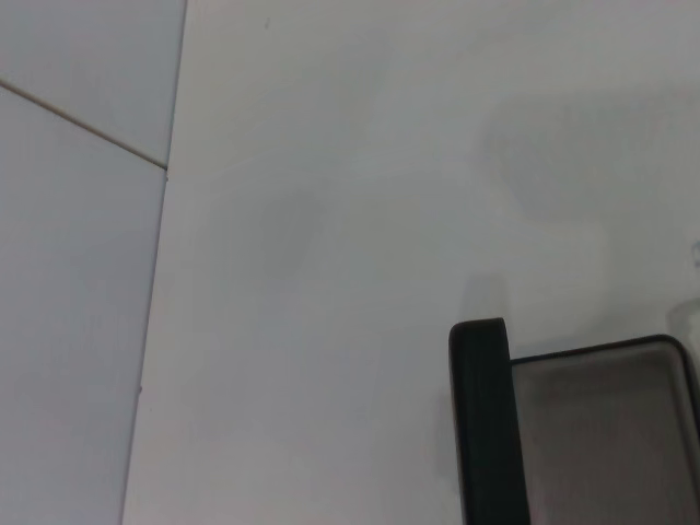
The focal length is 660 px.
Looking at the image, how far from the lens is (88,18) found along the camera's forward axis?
0.465 metres

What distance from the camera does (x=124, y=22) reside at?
490 millimetres

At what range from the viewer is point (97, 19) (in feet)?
1.548

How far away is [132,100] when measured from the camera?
492 millimetres

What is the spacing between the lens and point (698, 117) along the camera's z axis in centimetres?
29.2

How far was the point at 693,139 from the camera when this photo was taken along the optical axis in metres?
0.291
